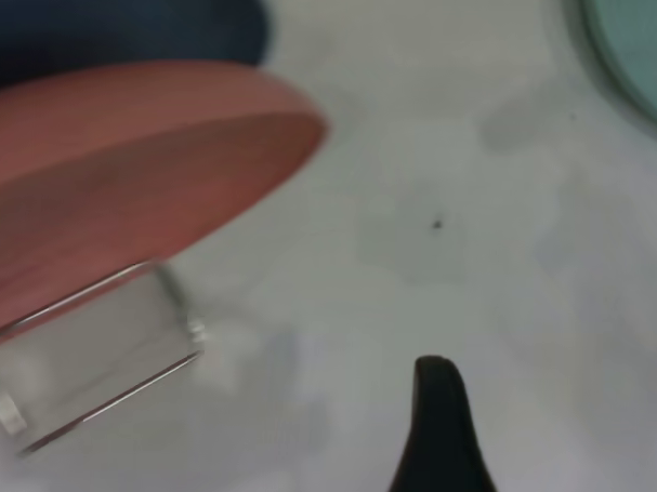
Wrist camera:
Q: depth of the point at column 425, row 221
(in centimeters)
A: 37.4 cm
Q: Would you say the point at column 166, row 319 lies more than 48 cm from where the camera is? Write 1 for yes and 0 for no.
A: 0
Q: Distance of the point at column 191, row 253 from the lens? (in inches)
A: 13.0 in
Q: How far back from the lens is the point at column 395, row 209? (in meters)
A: 0.369 m
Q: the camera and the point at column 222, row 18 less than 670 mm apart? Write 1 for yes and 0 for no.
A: 1
